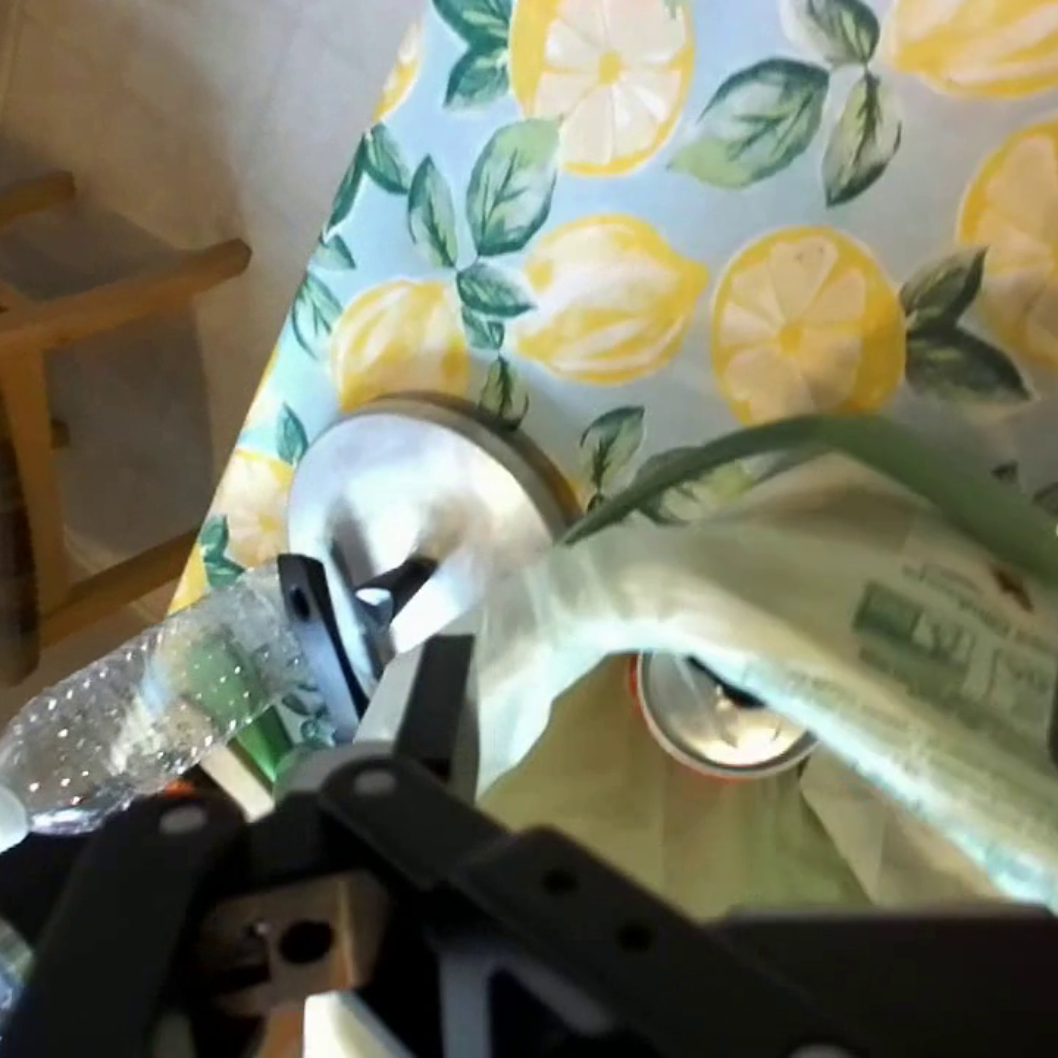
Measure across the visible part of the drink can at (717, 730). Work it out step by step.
True size ≈ 4.7 cm
Opposite edges: (629, 676), (783, 771)
Apparent size = √((783 - 629)² + (771 - 676)²) = 181 px
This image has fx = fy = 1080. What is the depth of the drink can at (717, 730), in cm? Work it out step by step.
Depth = focal length · true size / apparent size = 1080 · 4.7 / 181 = 28.0 cm
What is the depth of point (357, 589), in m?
0.473
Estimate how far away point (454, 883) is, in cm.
9.1
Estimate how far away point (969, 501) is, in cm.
28.9
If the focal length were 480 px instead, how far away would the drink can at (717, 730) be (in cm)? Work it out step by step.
Depth = focal length · true size / apparent size = 480 · 4.7 / 181 = 12.5 cm
